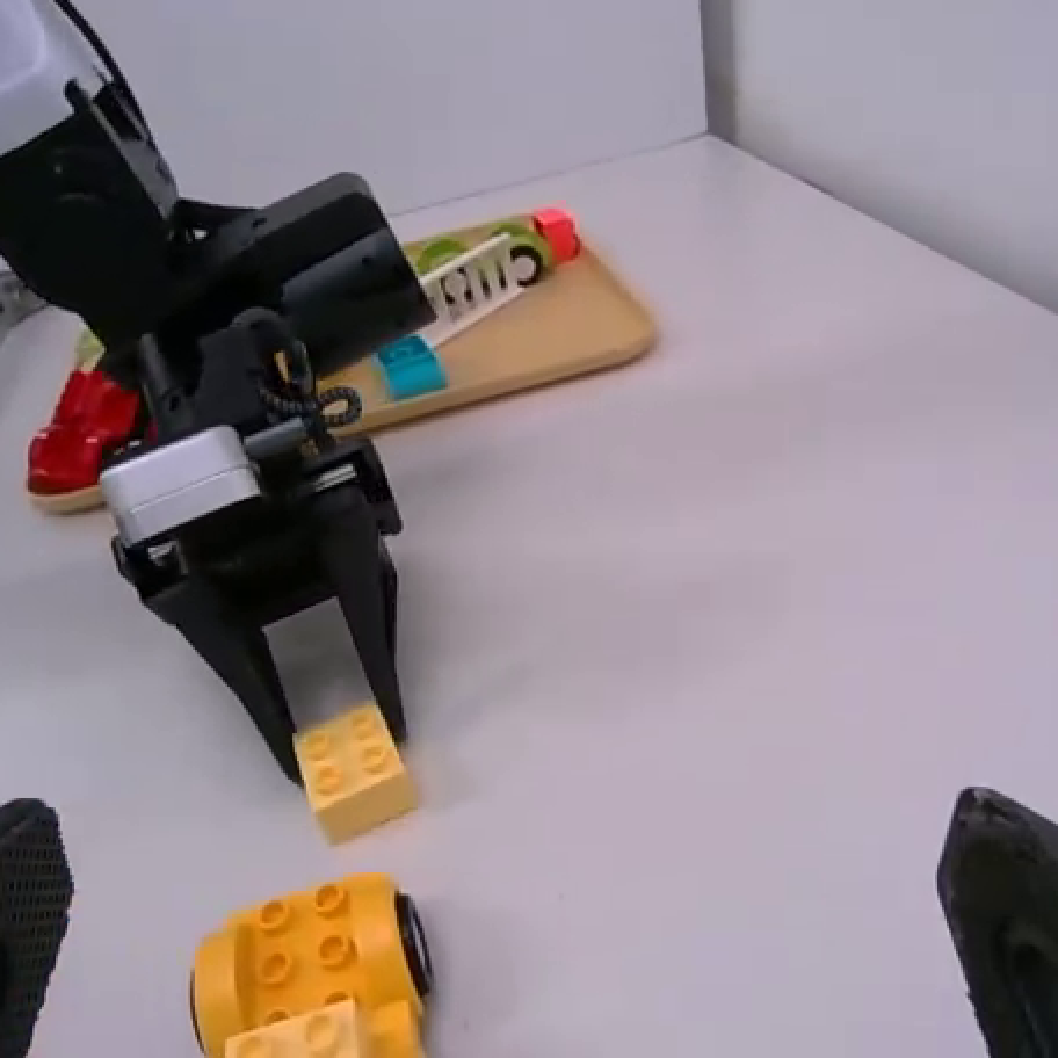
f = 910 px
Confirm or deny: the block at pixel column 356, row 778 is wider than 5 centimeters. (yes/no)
No.
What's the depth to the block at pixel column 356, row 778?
29.8 centimeters.
